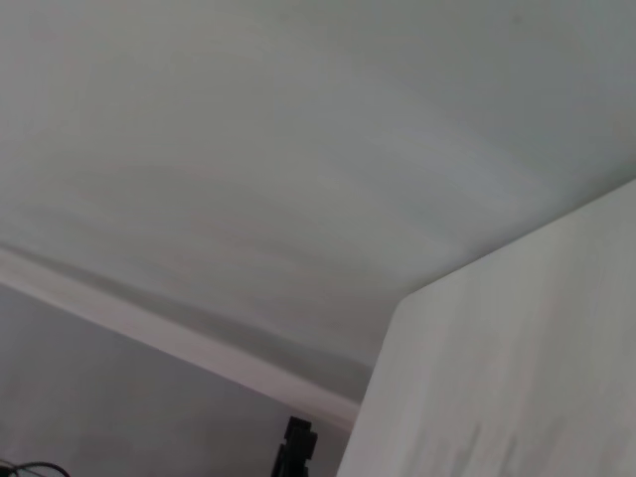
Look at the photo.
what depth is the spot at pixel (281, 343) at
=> Roughly 1.31 m.
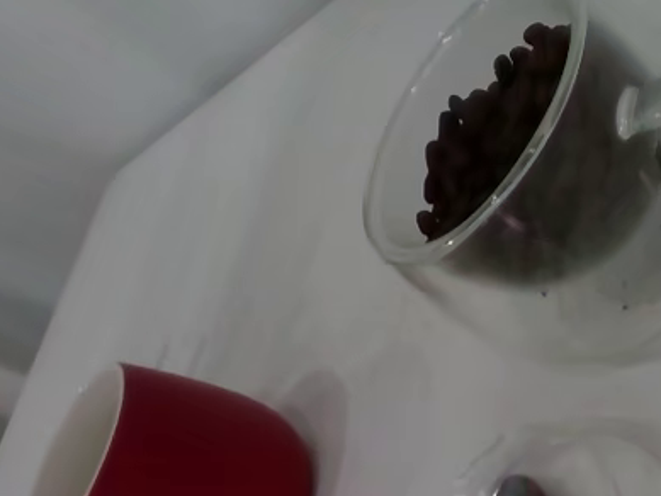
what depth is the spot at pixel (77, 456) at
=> Roughly 0.42 m.
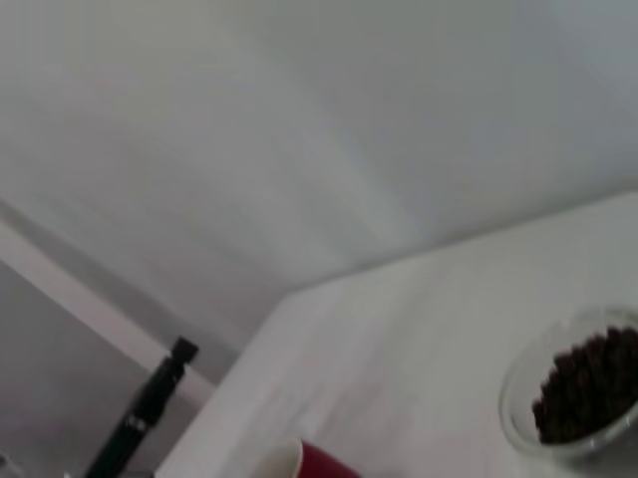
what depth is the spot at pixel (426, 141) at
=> Roughly 0.60 m.
